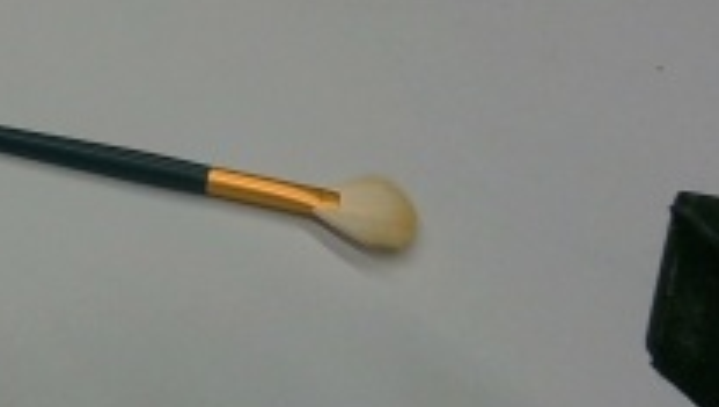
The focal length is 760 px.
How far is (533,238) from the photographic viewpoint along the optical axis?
0.214m

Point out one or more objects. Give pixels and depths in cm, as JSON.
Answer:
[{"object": "brush", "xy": [133, 168], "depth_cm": 19.7}]

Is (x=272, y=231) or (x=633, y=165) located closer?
(x=272, y=231)

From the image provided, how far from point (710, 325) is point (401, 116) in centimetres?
16.1

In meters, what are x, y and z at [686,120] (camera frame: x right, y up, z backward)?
(0.105, 0.028, -0.271)

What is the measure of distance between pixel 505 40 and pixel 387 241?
0.417 ft

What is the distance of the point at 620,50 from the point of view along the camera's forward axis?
0.301m

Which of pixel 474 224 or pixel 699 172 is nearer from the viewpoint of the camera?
pixel 474 224

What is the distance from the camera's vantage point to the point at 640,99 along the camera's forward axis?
0.907 ft

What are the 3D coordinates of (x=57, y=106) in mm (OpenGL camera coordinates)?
(-91, 29, -216)

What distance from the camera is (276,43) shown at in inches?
10.39

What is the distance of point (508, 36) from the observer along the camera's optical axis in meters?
0.295

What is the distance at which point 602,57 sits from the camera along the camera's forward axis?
0.294m

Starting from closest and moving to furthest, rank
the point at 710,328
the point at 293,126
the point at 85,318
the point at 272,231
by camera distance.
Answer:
the point at 710,328 < the point at 85,318 < the point at 272,231 < the point at 293,126

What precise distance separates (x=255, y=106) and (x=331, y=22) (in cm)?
6.3

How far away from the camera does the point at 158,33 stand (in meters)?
0.256

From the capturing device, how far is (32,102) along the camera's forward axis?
216 mm

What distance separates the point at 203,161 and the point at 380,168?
0.051 metres
